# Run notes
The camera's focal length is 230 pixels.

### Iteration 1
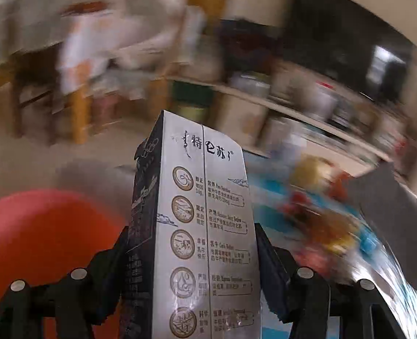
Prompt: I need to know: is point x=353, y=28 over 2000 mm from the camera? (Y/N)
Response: N

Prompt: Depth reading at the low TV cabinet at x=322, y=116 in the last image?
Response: 1351 mm


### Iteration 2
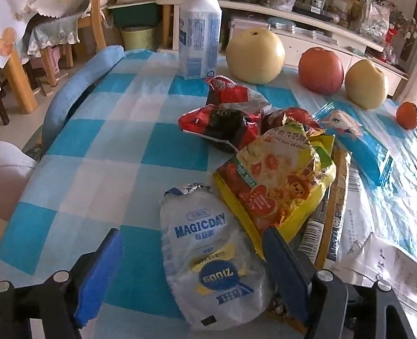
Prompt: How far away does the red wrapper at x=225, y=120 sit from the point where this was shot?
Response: 176 mm

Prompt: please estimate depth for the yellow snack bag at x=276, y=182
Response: 134 mm

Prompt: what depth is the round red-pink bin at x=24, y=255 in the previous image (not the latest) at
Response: 191 mm


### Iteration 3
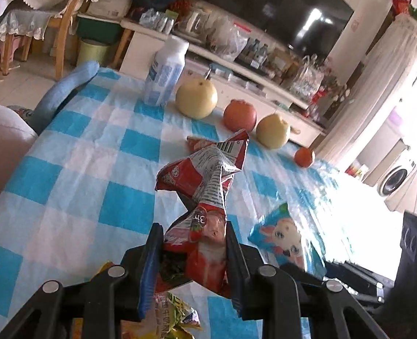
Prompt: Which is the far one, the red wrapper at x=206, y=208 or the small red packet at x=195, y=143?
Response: the small red packet

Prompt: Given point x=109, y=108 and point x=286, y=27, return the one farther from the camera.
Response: point x=286, y=27

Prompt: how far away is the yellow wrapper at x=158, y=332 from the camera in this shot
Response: 119 mm

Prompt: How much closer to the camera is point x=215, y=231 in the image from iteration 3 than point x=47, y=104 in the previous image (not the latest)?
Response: 892 mm

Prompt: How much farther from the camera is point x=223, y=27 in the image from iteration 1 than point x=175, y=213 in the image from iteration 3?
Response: 1042 mm


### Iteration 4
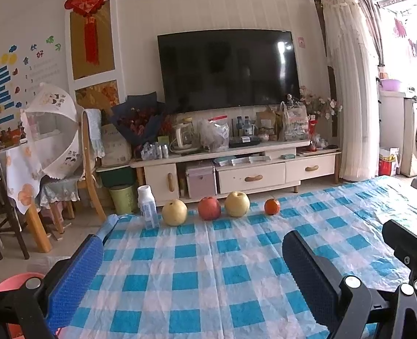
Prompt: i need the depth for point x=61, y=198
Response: 1398 mm

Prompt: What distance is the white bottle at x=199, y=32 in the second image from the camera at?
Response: 234 mm

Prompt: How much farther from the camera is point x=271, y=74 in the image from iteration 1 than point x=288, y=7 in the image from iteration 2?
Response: 482 mm

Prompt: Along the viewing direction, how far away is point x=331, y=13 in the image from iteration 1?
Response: 1161 mm

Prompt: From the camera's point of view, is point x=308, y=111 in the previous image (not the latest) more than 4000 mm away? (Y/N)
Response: N

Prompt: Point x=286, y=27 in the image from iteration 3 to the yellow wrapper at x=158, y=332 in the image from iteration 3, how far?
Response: 1872 mm

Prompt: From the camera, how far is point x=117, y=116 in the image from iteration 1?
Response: 1656 mm

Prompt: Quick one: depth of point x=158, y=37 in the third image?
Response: 1130 mm

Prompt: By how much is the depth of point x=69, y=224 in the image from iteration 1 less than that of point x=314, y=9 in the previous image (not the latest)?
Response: 1076 mm

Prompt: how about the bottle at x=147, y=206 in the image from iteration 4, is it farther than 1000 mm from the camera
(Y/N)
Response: N

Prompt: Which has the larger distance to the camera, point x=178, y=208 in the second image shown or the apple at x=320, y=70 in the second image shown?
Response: the apple at x=320, y=70 in the second image shown

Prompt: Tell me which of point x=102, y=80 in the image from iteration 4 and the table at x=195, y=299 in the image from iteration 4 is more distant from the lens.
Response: point x=102, y=80 in the image from iteration 4

